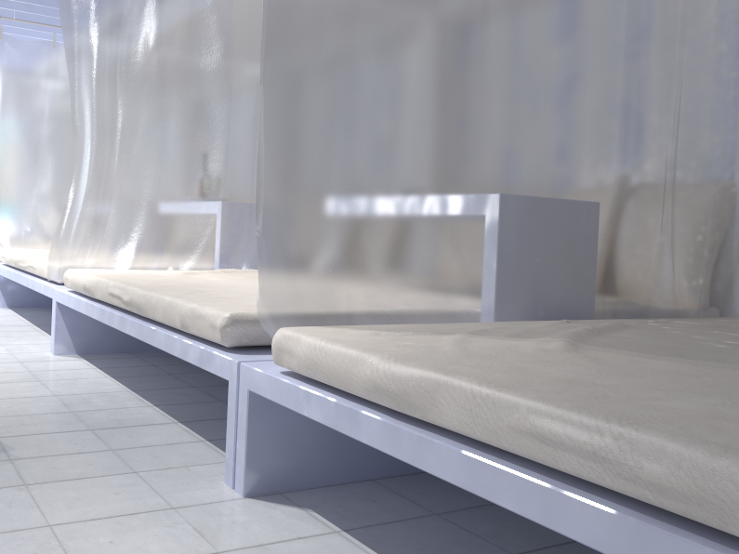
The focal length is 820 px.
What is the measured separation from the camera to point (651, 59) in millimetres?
2606

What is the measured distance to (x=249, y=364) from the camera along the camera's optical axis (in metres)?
1.91

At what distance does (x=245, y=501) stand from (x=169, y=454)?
45 centimetres

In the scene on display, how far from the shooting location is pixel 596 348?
5.27 feet

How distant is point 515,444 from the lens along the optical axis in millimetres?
1131

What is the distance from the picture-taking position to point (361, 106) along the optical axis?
6.77ft

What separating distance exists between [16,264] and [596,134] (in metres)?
3.72

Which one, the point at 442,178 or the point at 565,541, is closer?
the point at 565,541

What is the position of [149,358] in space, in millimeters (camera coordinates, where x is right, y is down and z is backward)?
(-1005, 370, -3824)

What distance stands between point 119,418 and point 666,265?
183 cm

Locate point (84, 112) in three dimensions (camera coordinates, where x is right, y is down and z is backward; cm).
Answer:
(-133, -77, -387)

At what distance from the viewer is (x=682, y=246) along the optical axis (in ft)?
9.03

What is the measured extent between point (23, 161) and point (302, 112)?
4.41 meters

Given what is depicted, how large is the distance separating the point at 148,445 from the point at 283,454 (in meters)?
0.55

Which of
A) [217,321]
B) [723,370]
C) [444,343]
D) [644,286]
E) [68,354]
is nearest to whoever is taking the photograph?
[723,370]

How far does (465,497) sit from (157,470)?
2.50 feet

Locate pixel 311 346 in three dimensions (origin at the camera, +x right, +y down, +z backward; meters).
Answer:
(-0.11, 0.14, -1.65)

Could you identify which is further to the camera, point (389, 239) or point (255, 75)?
point (255, 75)

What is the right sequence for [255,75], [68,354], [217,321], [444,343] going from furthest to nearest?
[255,75], [68,354], [217,321], [444,343]

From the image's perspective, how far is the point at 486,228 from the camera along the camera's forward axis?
2.31 m

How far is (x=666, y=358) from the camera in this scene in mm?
1549

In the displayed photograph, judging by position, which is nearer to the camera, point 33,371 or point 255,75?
point 33,371

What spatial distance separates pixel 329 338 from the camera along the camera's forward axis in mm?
1652
